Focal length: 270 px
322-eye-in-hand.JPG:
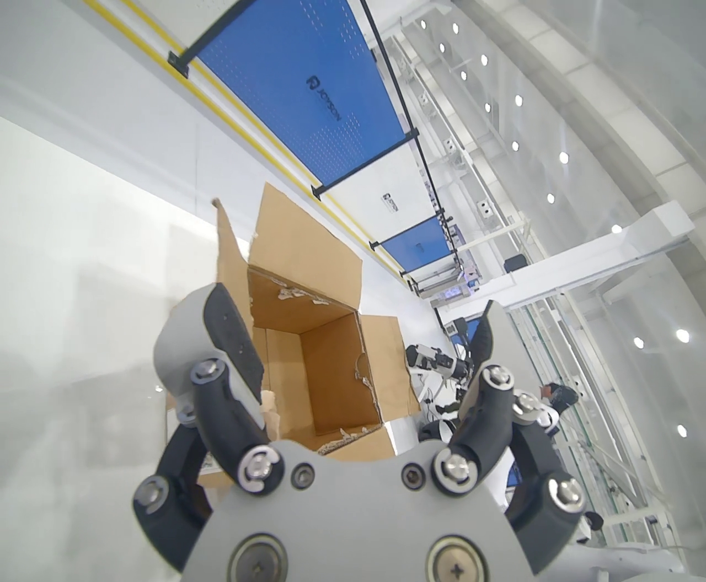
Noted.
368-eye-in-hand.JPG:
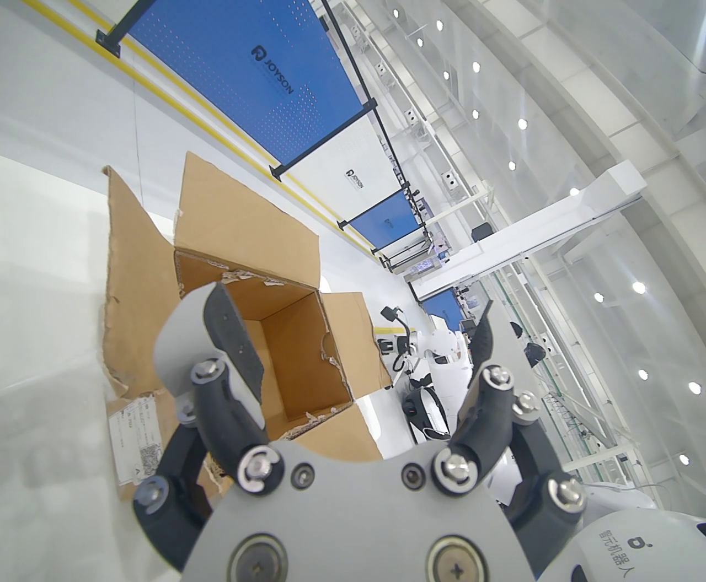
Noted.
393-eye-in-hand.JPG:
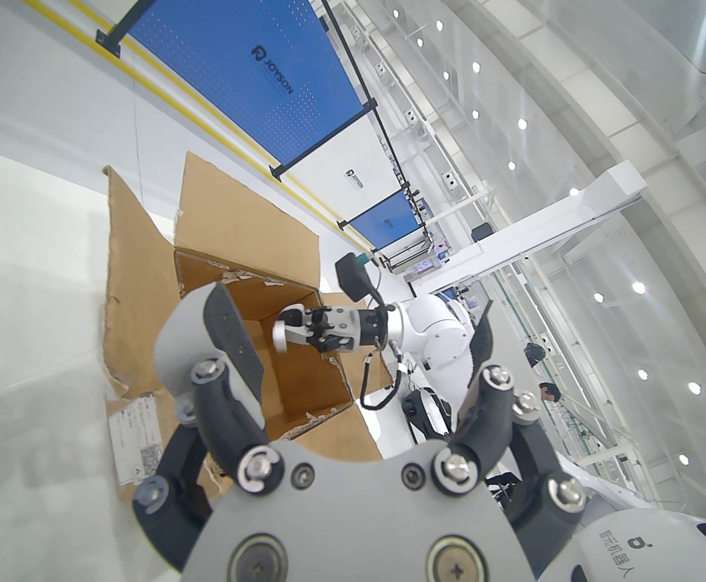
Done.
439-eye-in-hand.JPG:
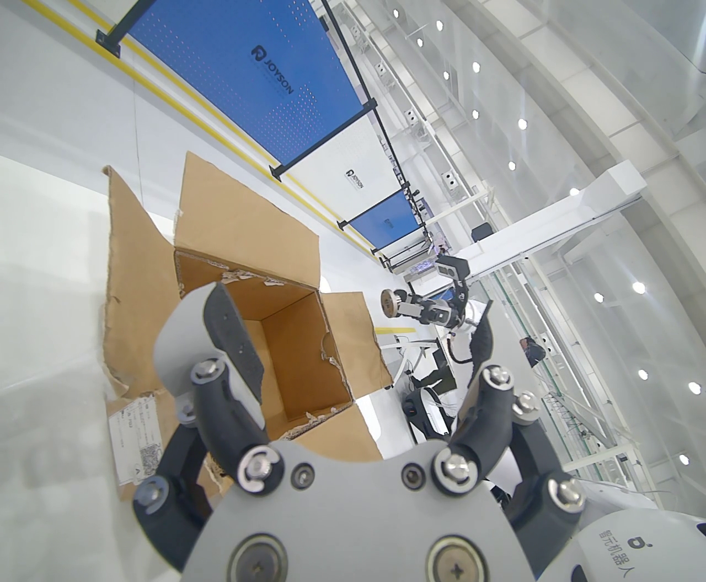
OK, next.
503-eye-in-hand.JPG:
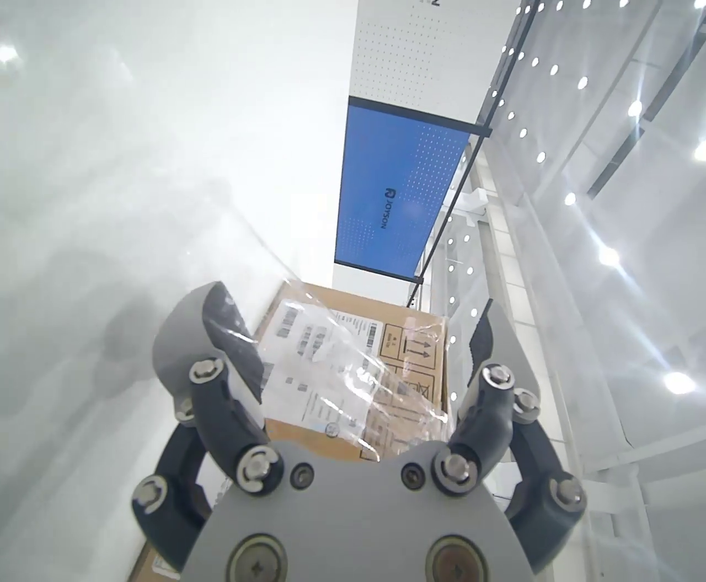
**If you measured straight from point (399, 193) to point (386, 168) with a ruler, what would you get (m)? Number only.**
0.22

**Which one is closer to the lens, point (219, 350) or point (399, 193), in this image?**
point (219, 350)

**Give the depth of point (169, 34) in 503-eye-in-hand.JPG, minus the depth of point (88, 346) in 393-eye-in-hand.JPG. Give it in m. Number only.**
-0.22

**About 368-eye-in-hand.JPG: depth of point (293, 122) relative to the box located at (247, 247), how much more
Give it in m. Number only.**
1.76

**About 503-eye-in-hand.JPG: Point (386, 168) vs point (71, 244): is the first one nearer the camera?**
no

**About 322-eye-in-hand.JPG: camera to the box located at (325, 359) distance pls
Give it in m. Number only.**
0.58

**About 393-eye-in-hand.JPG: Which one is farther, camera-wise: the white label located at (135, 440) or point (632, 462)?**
point (632, 462)

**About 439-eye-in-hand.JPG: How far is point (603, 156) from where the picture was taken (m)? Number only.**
5.03

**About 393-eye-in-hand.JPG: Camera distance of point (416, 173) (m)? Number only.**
6.87

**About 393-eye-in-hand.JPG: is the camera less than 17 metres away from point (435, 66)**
yes

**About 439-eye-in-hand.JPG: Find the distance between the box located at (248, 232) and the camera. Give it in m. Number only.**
0.39

